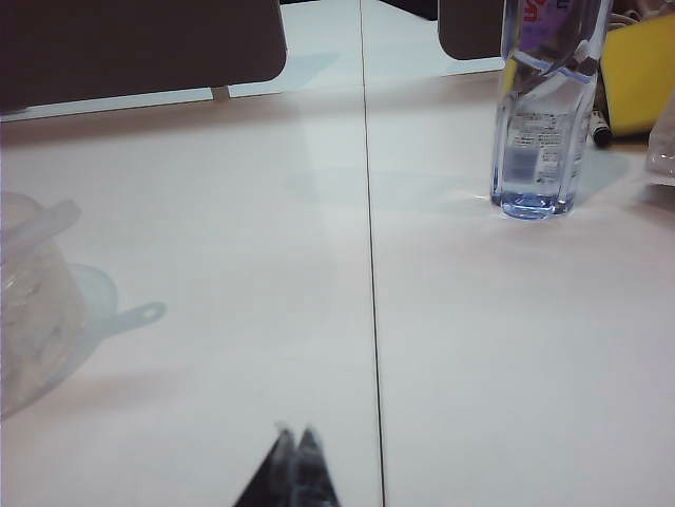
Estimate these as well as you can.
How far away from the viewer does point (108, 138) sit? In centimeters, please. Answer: Around 59.9 centimeters
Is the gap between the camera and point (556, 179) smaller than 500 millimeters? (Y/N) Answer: Y
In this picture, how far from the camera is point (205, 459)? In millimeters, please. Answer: Around 230 millimeters
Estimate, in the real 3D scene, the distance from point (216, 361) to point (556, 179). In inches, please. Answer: Around 10.3 inches
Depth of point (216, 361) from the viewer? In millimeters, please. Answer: Around 280 millimeters
